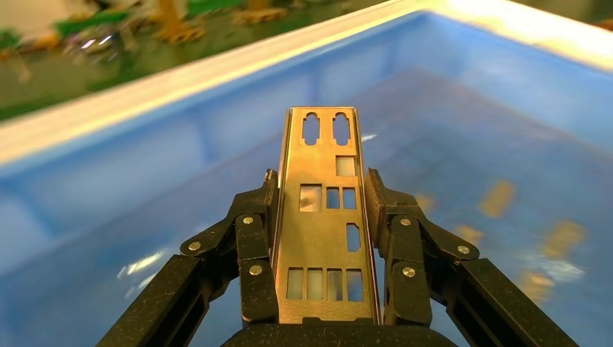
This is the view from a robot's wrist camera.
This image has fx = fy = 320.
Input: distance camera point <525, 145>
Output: 34.2 cm
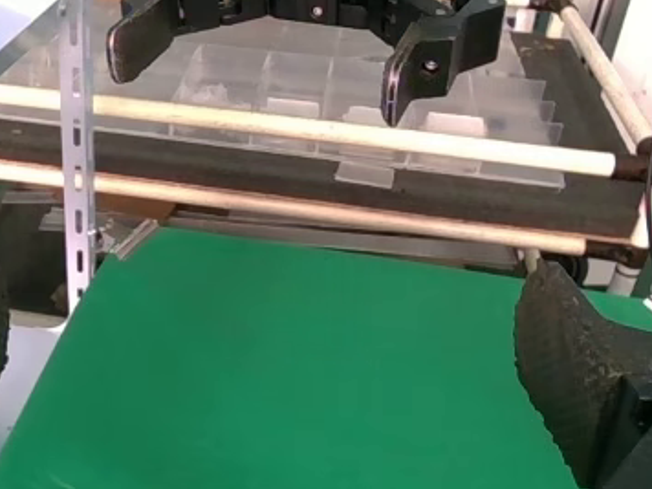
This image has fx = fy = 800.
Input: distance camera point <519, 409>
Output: 66.0 cm
